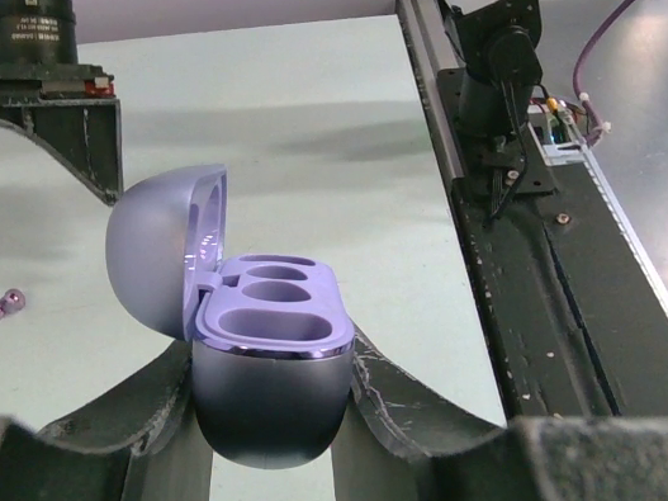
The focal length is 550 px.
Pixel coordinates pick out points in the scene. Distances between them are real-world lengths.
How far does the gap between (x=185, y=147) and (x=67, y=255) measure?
0.167m

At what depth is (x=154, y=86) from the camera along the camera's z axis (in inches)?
25.01

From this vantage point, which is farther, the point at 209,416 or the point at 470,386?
the point at 470,386

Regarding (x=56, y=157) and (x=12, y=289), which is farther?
(x=12, y=289)

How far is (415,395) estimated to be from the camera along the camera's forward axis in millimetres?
86

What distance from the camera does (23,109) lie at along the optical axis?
348 millimetres

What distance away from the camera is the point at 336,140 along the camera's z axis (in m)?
0.556

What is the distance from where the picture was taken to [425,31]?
0.686m

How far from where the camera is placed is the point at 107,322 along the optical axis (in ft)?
1.364

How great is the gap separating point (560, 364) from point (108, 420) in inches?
14.34

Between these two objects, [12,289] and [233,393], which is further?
[12,289]

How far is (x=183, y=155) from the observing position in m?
0.549

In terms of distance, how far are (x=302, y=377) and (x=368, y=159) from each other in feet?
1.504

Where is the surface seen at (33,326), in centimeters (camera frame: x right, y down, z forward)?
(-24.1, 6.1, 41.5)

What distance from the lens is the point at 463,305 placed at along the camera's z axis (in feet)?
1.378

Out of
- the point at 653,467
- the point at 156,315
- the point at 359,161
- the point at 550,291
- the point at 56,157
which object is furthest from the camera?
the point at 359,161

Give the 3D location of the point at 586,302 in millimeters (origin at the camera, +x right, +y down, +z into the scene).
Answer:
(181, 38, 412)

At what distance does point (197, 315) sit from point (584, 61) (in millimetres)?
644

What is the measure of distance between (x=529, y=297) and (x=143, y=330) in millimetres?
293

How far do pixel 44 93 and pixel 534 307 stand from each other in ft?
1.240

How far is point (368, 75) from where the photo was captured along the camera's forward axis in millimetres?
631

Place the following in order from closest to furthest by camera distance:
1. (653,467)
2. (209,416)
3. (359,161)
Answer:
(653,467), (209,416), (359,161)

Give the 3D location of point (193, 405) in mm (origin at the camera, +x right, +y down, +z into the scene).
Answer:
(-22, 24, 82)
